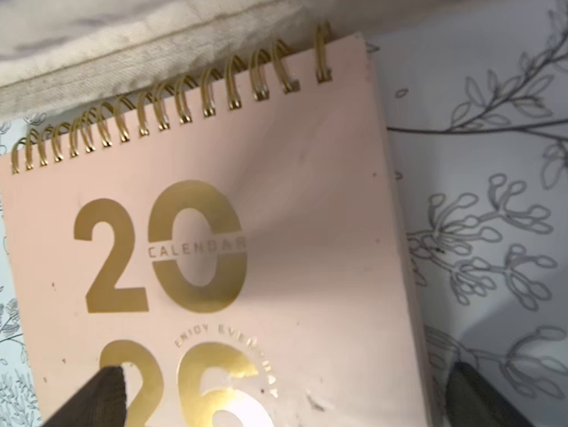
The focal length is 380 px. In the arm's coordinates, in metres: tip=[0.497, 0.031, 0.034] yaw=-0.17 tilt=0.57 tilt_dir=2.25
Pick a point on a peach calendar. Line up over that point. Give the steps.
Peach calendar: pixel (261, 159)
Going straight down, the gripper lands at: (293, 370)
Error right in the image ~ -0.010 m
Error up in the image ~ 0.053 m
Image right, in the arm's axes = (cos(yaw), sin(yaw)) = (cos(-0.17), sin(-0.17)) = (0.986, -0.169)
Image up, in the arm's axes = (-sin(yaw), cos(yaw)) = (0.169, 0.986)
Move = error right * image right + error up * image up = -0.010 * (0.986, -0.169) + 0.053 * (0.169, 0.986) = (-0.001, 0.054) m
New position = tip + move = (0.497, 0.031) + (-0.001, 0.054) = (0.496, 0.085) m
Length of the move = sqrt((-0.001)**2 + 0.054**2) = 0.054 m
Already lined up (within 0.02 m)? 0.054 >= 0.02, so no
